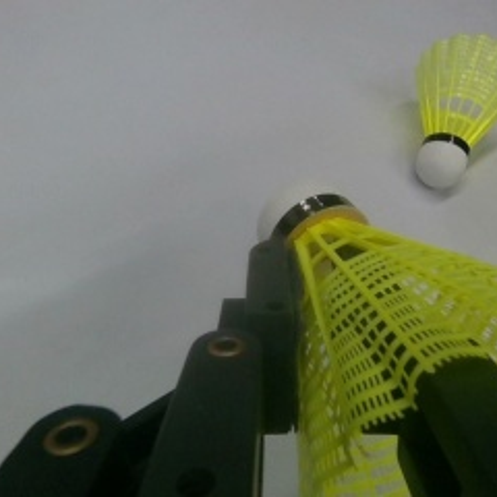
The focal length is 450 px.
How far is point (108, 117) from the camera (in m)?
0.23
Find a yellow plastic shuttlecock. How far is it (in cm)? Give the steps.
Position in the image: (473, 71)
Endpoints: (417, 75), (488, 129)
Size in pixels = sqrt((488 - 417)^2 + (129 - 75)^2) = 89 px
True size: about 5.2 cm
Depth = focal length * true size / size in pixels = 450 * 5.2 / 89 = 26.3 cm
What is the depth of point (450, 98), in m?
0.25
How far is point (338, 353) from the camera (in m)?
0.08
